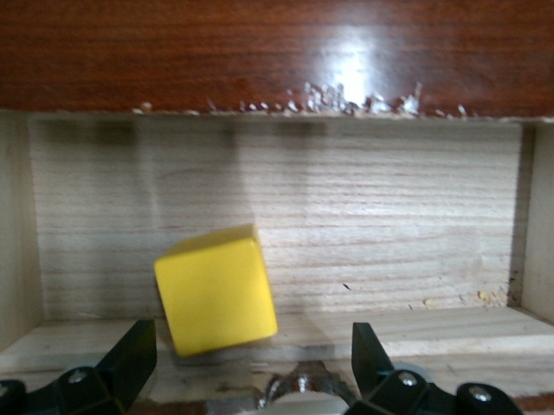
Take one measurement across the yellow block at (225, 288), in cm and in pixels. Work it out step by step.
Real size: about 5.1 cm
Edge pixels: (163, 303), (267, 278)
Size in pixels = sqrt((267 - 163)^2 + (303 - 278)^2) = 107 px
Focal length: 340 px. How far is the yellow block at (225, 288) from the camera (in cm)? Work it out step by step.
Depth = focal length * real size / size in pixels = 340 * 5.1 / 107 = 16.2 cm
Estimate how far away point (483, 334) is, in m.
0.185
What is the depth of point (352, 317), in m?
0.206
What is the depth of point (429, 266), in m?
0.214
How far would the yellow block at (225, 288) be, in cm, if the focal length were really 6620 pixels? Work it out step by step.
Depth = focal length * real size / size in pixels = 6620 * 5.1 / 107 = 315.5 cm
